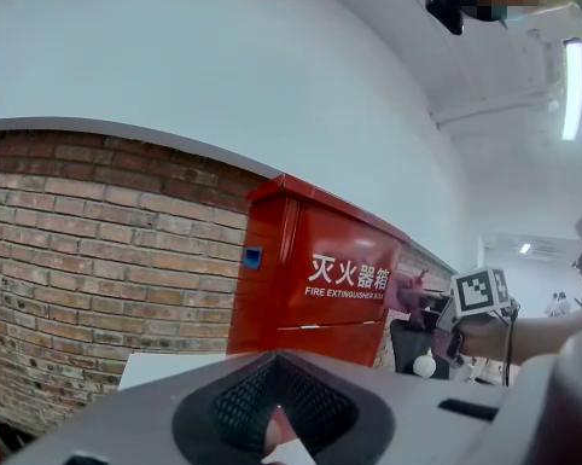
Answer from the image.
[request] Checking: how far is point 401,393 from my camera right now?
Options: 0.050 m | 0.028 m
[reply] 0.050 m
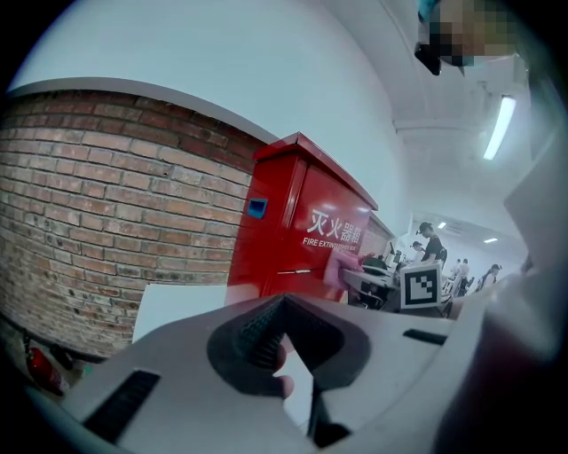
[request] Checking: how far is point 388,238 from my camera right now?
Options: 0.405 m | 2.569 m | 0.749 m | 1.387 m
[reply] 2.569 m
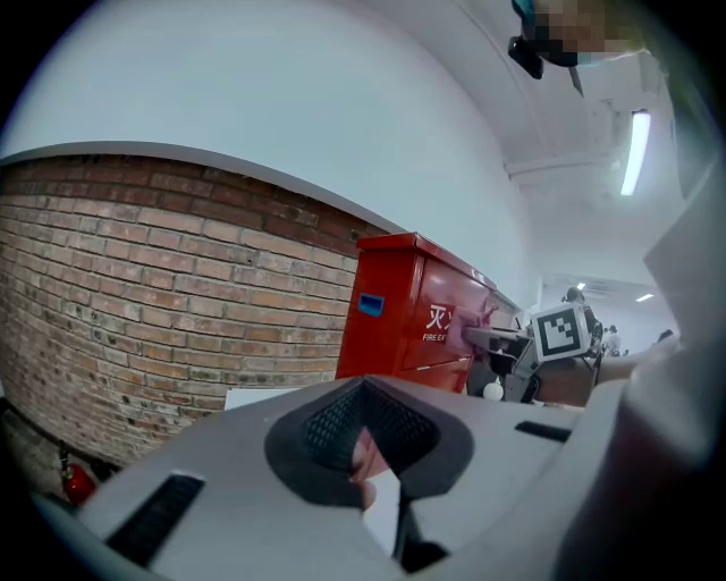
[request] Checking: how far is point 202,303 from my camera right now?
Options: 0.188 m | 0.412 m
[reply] 0.412 m
